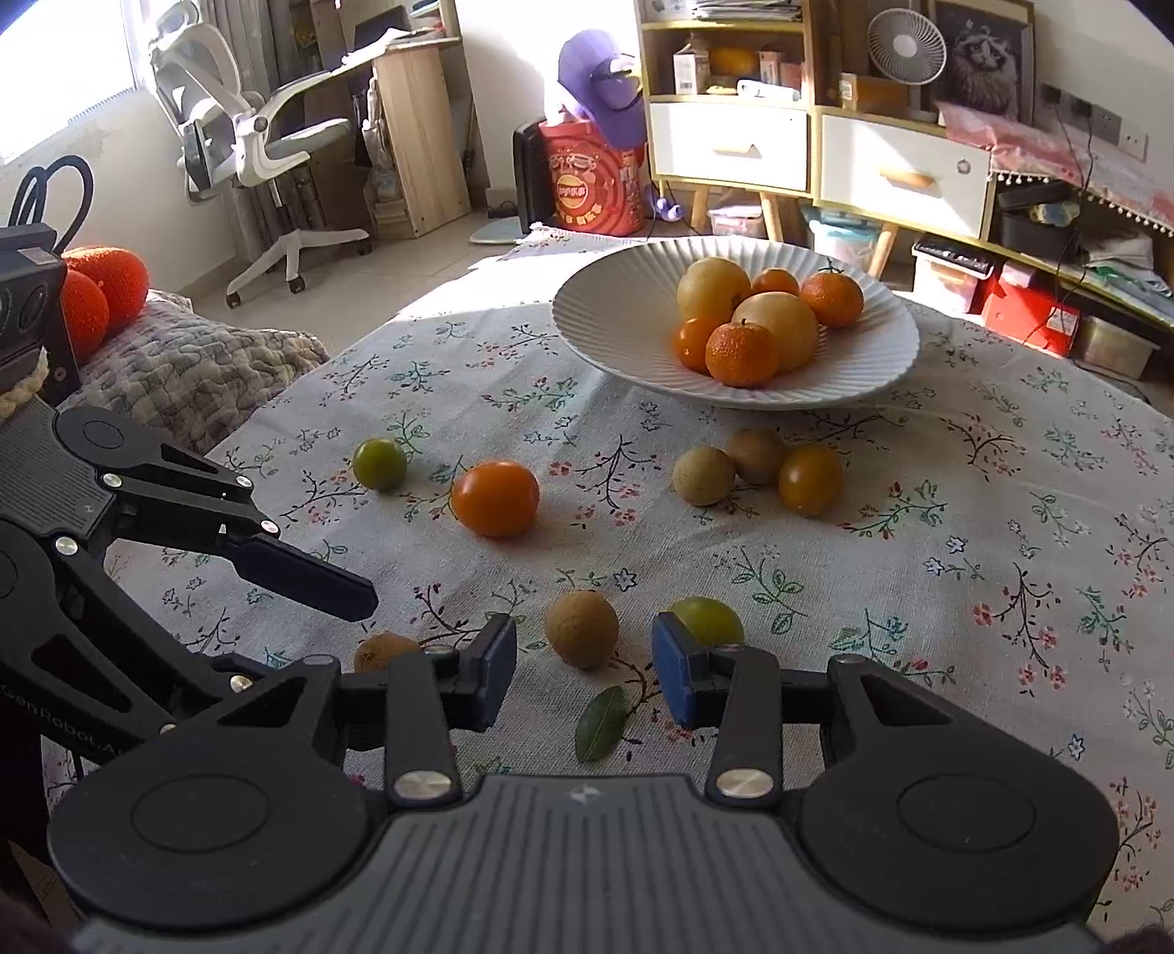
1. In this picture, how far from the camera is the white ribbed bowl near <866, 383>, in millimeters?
220
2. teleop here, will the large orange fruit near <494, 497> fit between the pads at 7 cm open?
Yes
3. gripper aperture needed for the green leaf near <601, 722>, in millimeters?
15
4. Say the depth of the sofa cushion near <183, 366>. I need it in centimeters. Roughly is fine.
33
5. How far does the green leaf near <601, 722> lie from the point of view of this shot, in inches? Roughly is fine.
7
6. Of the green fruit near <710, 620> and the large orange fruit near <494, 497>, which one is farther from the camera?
large orange fruit
